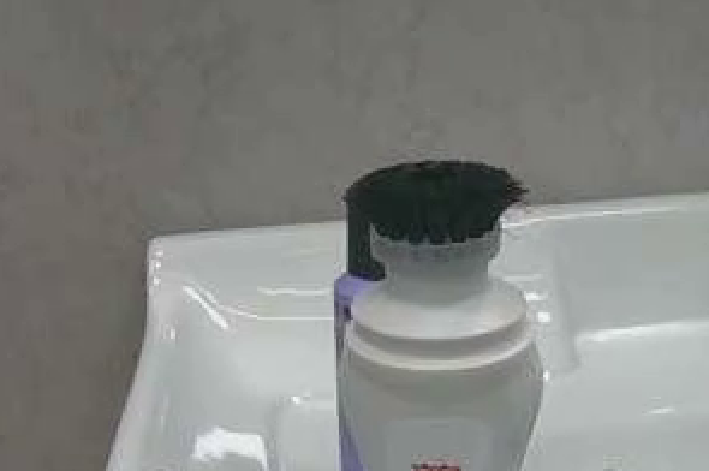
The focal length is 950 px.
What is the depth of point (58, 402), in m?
0.527
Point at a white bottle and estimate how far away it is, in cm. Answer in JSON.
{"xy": [436, 438], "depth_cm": 18.7}
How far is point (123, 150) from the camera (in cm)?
49.3
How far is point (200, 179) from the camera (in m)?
0.502
